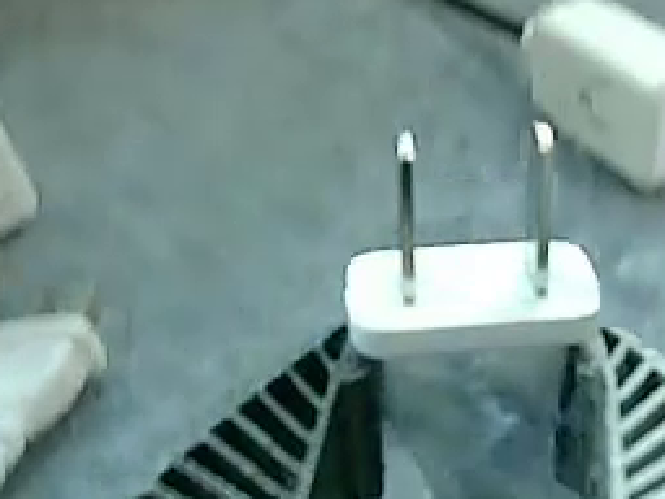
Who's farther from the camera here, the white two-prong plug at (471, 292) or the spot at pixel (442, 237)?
spot at pixel (442, 237)

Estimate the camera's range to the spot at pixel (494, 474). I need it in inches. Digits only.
4.8

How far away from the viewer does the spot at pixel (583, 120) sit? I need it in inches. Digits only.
11.3

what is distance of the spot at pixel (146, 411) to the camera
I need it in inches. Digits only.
9.9

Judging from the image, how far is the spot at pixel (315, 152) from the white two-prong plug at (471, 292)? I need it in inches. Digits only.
7.7

